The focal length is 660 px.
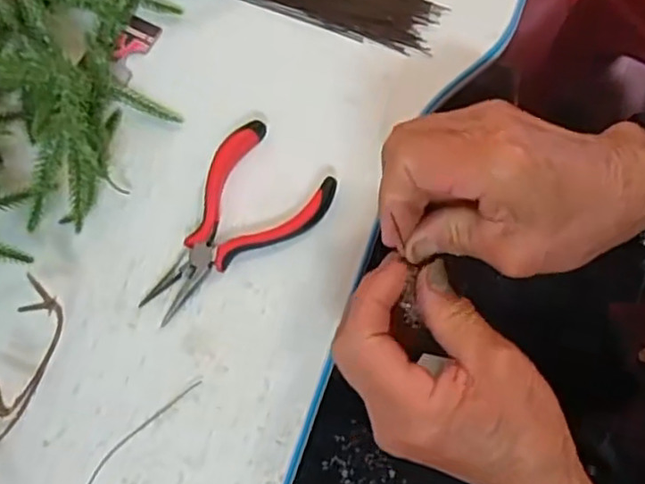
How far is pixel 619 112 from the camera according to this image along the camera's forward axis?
101.1 centimetres

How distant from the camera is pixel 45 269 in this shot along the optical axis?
0.40 meters

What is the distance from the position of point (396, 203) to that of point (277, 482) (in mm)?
168

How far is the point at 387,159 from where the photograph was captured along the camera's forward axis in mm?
313

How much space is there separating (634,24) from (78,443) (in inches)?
25.50

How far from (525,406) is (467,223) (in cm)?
8.7

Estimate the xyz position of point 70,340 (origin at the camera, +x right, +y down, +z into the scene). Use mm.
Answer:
(-144, 58, 387)

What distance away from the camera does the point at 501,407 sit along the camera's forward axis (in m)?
0.28

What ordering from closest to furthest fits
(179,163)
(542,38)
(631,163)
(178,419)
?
(631,163)
(178,419)
(179,163)
(542,38)

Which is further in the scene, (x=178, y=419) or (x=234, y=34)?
(x=234, y=34)

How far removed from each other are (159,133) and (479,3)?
0.723 ft

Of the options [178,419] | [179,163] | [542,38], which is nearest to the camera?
[178,419]

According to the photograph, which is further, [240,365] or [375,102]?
[375,102]

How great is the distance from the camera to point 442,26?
0.43 m

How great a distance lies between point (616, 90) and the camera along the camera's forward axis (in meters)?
1.01

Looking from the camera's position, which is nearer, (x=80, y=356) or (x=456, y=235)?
(x=456, y=235)

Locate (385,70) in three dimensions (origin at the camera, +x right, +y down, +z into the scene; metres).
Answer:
(0.041, -0.108, 0.426)

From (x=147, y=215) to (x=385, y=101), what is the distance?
6.39 inches

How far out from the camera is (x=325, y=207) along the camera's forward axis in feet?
1.28

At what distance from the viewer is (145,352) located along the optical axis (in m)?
0.38

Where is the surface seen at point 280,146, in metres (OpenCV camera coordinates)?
(-0.025, -0.058, 0.417)

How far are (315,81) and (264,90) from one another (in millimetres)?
33

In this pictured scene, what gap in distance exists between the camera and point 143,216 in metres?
0.41
